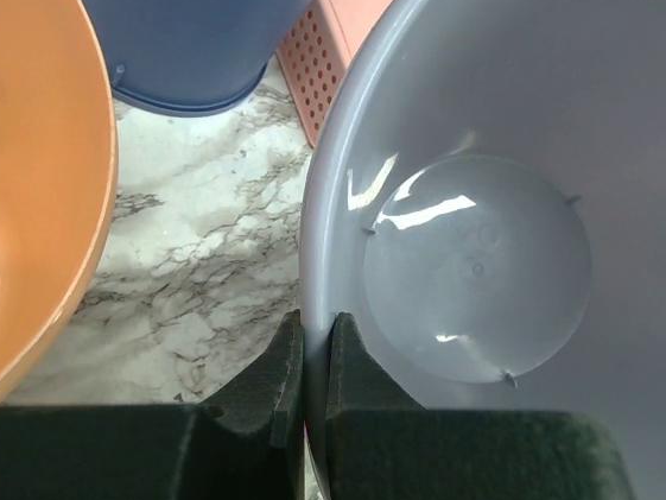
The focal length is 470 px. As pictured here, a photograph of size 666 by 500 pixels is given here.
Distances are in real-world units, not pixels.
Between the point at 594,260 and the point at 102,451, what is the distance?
0.771 feet

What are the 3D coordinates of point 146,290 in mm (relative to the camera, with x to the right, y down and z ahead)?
(-156, 34, 392)

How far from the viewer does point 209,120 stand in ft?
1.541

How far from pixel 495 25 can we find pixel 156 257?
335mm

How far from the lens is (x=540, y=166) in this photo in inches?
8.19

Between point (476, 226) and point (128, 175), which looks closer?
point (476, 226)

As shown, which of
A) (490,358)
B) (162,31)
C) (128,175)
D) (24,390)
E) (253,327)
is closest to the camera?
(490,358)

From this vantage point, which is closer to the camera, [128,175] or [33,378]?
[33,378]

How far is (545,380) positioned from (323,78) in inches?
15.35

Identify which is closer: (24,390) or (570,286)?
(570,286)

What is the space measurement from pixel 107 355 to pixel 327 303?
0.989ft

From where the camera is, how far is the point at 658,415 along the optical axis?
0.210 meters

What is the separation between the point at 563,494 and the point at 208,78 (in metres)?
0.451

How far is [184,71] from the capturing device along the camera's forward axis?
0.405 metres

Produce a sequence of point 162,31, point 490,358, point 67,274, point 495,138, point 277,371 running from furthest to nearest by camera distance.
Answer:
1. point 162,31
2. point 490,358
3. point 495,138
4. point 67,274
5. point 277,371

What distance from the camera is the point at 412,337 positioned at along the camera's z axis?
0.710 feet

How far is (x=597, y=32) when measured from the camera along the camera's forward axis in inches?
6.35

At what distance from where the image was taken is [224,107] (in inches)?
18.76

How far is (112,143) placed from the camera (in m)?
0.154

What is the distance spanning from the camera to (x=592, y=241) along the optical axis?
216 millimetres

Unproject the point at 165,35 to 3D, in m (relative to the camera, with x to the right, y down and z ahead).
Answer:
(-0.129, -0.165, 0.364)

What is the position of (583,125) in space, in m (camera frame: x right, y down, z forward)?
(0.104, -0.052, 0.191)

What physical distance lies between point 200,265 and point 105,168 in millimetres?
276
